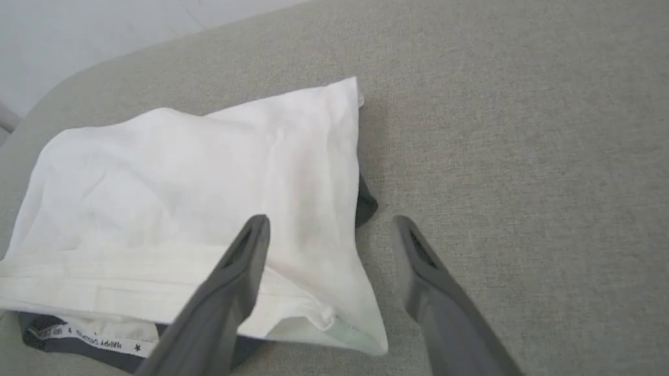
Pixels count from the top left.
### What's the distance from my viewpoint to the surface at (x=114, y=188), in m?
0.231 metres, roughly.

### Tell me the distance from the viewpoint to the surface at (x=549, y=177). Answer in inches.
The surface at (x=549, y=177) sits about 7.1 inches away.

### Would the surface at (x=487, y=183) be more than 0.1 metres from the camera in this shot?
yes

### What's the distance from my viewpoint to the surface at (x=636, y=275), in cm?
The surface at (x=636, y=275) sits about 14.6 centimetres away.

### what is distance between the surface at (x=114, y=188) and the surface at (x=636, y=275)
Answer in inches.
The distance is about 12.4 inches.

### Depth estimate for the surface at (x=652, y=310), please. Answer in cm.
The surface at (x=652, y=310) sits about 13.7 centimetres away.

